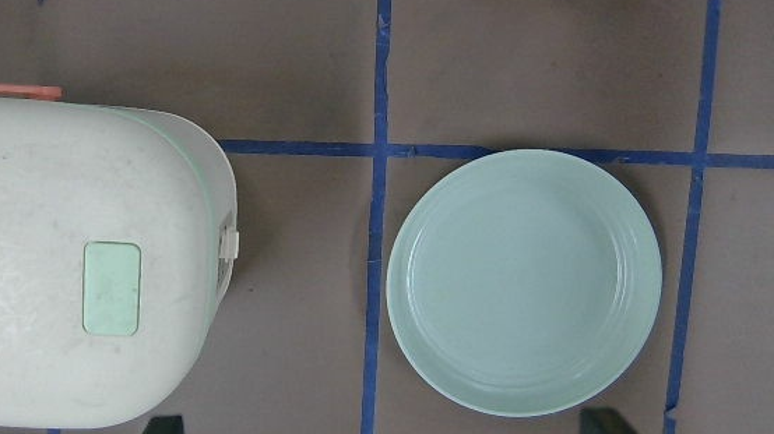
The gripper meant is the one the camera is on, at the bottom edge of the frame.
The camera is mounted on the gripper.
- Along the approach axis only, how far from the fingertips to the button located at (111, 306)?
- 5.6 in
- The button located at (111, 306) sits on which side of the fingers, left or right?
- Left
